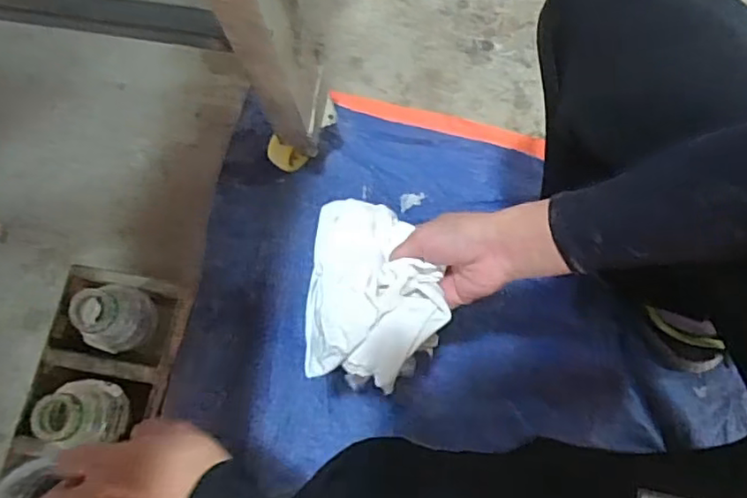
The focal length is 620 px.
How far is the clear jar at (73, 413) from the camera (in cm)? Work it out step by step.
Opposite edges: (28, 421), (130, 406)
Real size ≈ 9.6 cm
Size in pixels = √((130 − 28)² + (421 − 406)²) = 103 px
Depth = focal length × real size ÷ size in pixels = 620 × 9.6 ÷ 103 = 57.8 cm
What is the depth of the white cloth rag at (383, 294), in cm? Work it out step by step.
Opposite edges: (383, 204), (383, 392)
Real size ≈ 15.9 cm
Size in pixels = 392 − 204 = 188 px
Depth = focal length × real size ÷ size in pixels = 620 × 15.9 ÷ 188 = 52.4 cm
